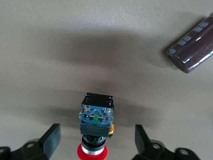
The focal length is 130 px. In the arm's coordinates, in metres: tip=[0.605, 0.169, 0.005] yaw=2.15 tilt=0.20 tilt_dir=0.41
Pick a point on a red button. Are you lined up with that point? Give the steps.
Red button: pixel (95, 124)
Where the gripper would land: (98, 127)
Error right in the image: about 0.000 m
Error up in the image: about 0.023 m
Image right, in the arm's axes = (cos(yaw), sin(yaw)) = (cos(2.15), sin(2.15)) = (-0.547, 0.837)
Image up, in the arm's axes = (-sin(yaw), cos(yaw)) = (-0.837, -0.547)
Move = error right * image right + error up * image up = 0.000 * (-0.547, 0.837) + 0.023 * (-0.837, -0.547) = (-0.019, -0.013) m
Target = tip + move = (0.605, 0.169) + (-0.019, -0.013) = (0.586, 0.156) m
Length of the move = sqrt((-0.019)^2 + (-0.013)^2) = 0.023 m
Lined up (within 0.02 m)? 0.023 >= 0.02, so no
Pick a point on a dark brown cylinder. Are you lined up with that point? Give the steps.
Dark brown cylinder: pixel (191, 50)
Where the gripper would land: (98, 127)
Error right in the image: about 0.086 m
Error up in the image: about 0.098 m
Image right, in the arm's axes = (cos(yaw), sin(yaw)) = (cos(2.15), sin(2.15)) = (-0.547, 0.837)
Image up, in the arm's axes = (-sin(yaw), cos(yaw)) = (-0.837, -0.547)
Move = error right * image right + error up * image up = 0.086 * (-0.547, 0.837) + 0.098 * (-0.837, -0.547) = (-0.129, 0.018) m
Target = tip + move = (0.605, 0.169) + (-0.129, 0.018) = (0.476, 0.187) m
Length of the move = sqrt((-0.129)^2 + 0.018^2) = 0.130 m
Lined up (within 0.02 m)? 0.130 >= 0.02, so no
